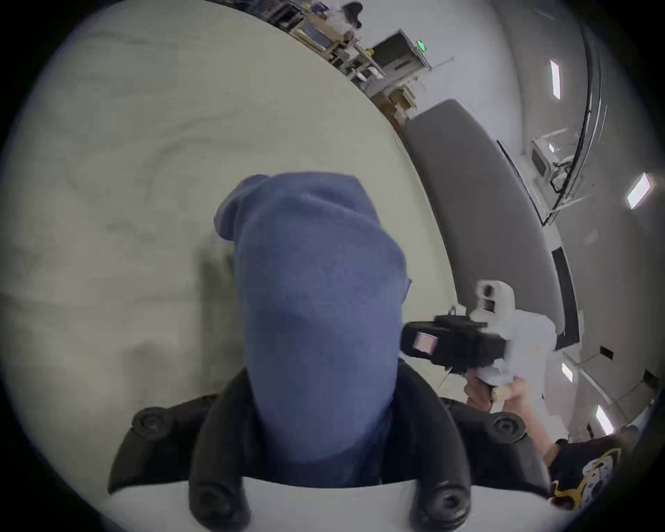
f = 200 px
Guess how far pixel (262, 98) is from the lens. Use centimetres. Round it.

approx. 21 centimetres

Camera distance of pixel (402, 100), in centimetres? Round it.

approx. 401 centimetres

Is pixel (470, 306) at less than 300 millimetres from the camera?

no

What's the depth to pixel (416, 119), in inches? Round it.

approx. 40 inches

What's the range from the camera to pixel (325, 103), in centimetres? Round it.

approx. 36 centimetres

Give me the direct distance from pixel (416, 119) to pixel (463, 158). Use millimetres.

approx. 492 millimetres

